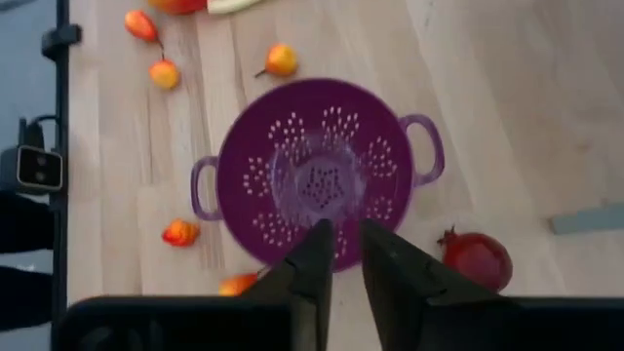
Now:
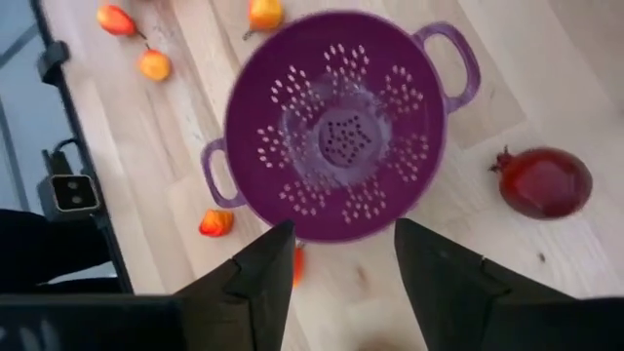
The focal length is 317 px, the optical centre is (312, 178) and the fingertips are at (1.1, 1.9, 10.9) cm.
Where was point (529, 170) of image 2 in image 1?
[468, 248]
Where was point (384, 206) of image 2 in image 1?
[343, 253]
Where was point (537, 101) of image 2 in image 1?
[483, 196]
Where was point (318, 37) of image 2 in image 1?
[322, 97]
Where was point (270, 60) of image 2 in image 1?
[277, 103]
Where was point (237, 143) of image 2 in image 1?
[227, 165]
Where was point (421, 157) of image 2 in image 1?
[384, 217]
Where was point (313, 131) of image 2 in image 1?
[296, 172]
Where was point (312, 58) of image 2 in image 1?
[312, 111]
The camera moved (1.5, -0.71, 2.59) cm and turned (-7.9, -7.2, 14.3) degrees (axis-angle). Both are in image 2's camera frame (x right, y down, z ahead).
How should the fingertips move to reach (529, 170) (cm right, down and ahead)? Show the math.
Same point in image 1: (468, 248)
Lens distortion: small, but the point shifts too little to triangulate reliably
Depth ≈ 19.6 cm
Right of the camera ≈ 13.6 cm
Down from the camera ≈ -0.5 cm
From the fingertips = (right, down, depth) - fingertips = (13.6, -0.5, 19.6) - (1.1, 1.9, 10.9) = (12.5, -2.4, 8.7) cm
Between the fingers? no
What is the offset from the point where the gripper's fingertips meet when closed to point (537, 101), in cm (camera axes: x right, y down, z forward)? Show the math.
Same point in image 1: (483, 196)
Lens distortion: small
With the camera's turn undone = (483, 196) rotated by (7.9, 7.2, -14.3) degrees = (534, 100)
Shift in x = 534 - 537 = -3 px, too small to triangulate
Depth ≈ 22.5 cm
Right of the camera ≈ 16.2 cm
Down from the camera ≈ -5.5 cm
From the fingertips = (right, down, depth) - fingertips = (16.2, -5.5, 22.5) - (1.1, 1.9, 10.9) = (15.1, -7.4, 11.6) cm
Between the fingers? no
